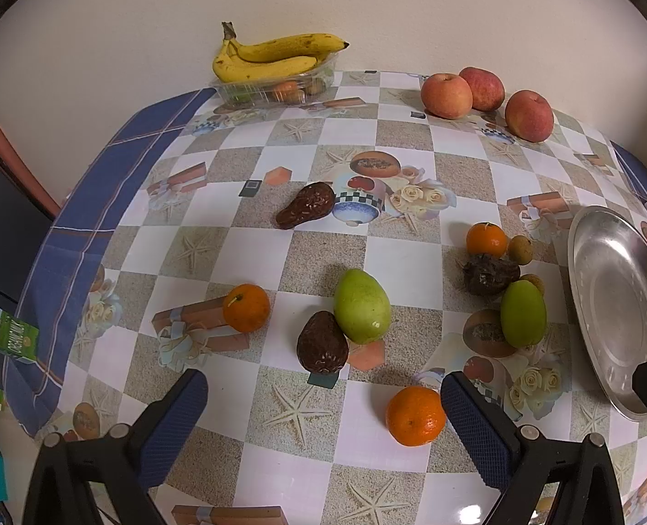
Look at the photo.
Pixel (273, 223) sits 26.1 centimeters from the camera.
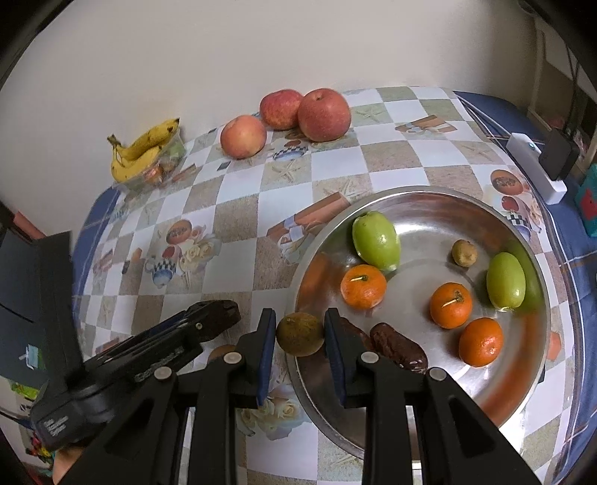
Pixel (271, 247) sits 23.9 centimeters from the camera.
